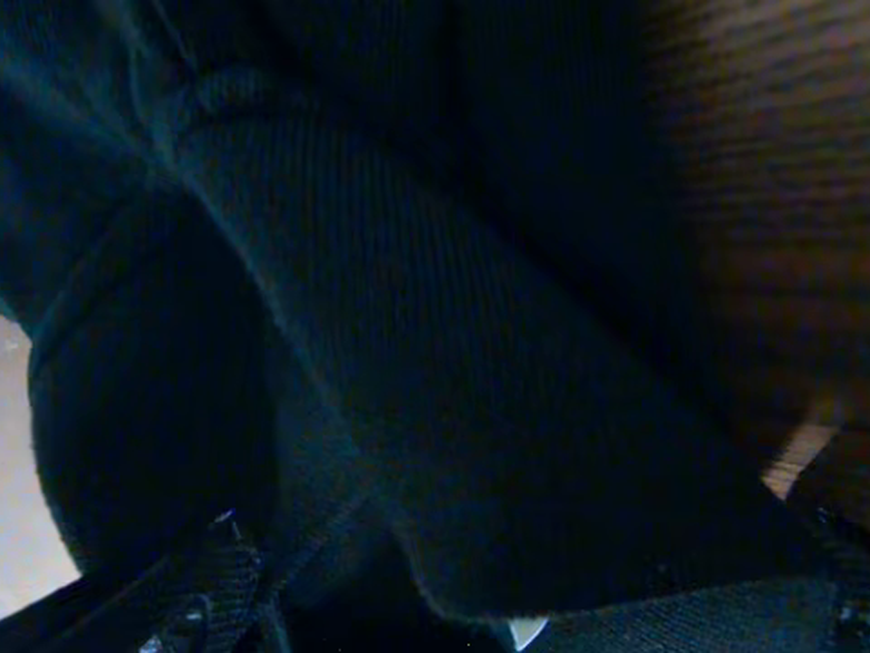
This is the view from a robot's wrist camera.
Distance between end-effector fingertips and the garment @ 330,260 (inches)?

2.1 in.

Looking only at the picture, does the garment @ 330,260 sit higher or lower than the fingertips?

Higher.

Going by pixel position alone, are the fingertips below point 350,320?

Yes.

